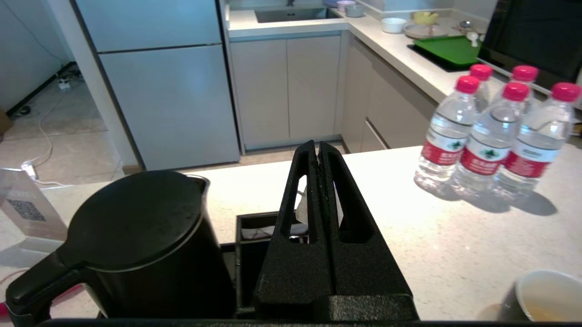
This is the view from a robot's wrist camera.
Estimate the distance from the camera to the kettle at [137, 240]. Round it. Answer: 24 centimeters
Give the depth of pixel [422, 300] relative to the camera. Round it. Answer: 39 centimeters
Estimate how far from the lens pixel [28, 154] is. Round it. Answer: 192 centimeters
Depth of pixel [555, 107] from the viewer? Round it. Answer: 43 centimeters
Taking depth into account, what's the distance between pixel [422, 300] and the kettle at [137, 240]? Round it. Answer: 36 centimeters
